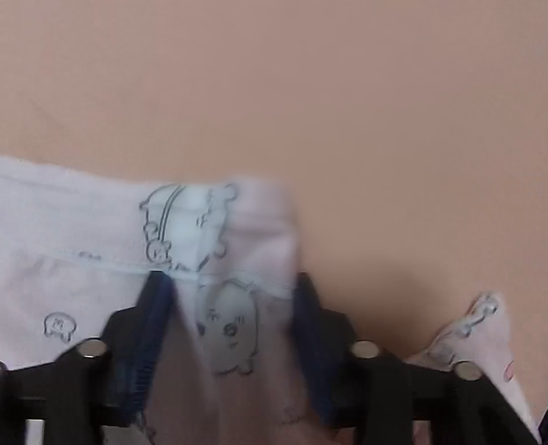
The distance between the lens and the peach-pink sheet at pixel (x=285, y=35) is 124 mm.
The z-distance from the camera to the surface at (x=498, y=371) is 99 mm.
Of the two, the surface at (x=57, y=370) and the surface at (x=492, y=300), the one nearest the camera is the surface at (x=57, y=370).
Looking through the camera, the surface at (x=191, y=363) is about 93 mm away.
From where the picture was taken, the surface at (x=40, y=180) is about 101 mm away.
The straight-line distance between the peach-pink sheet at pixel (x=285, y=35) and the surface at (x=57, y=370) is 131 mm.
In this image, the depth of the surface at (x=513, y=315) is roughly 104 mm.
